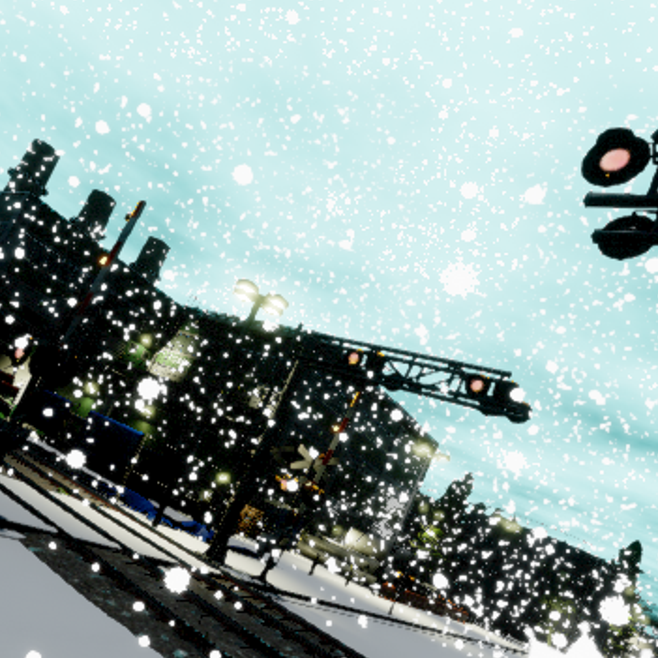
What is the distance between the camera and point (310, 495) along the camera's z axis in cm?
2042

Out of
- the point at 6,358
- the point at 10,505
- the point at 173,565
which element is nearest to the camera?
the point at 10,505

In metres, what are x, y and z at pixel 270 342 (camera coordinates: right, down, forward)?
(-4.66, 1.27, 45.67)

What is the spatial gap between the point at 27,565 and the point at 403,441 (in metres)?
48.6

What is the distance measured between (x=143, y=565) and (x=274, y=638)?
362 centimetres

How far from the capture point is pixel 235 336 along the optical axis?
47.4 metres

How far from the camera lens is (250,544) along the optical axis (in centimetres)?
3366

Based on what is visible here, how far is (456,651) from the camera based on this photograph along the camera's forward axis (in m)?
29.5

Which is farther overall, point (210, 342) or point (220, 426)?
point (210, 342)

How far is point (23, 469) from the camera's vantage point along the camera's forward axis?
20226 millimetres

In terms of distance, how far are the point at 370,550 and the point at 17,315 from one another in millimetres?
32463

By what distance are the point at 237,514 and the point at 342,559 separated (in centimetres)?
2566

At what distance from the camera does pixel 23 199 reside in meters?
40.3

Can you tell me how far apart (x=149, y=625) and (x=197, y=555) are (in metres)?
8.91

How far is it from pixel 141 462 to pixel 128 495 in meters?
10.5

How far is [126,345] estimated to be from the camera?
4845cm

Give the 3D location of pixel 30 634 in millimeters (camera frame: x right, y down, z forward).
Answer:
(-4018, 4138, 7158)

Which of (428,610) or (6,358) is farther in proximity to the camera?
(428,610)

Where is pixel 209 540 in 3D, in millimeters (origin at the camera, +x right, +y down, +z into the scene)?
(-5047, 8933, 23703)

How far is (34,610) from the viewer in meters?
8.07

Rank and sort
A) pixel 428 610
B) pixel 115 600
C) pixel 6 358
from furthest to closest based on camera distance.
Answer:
1. pixel 428 610
2. pixel 6 358
3. pixel 115 600

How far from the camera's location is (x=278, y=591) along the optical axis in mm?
20193
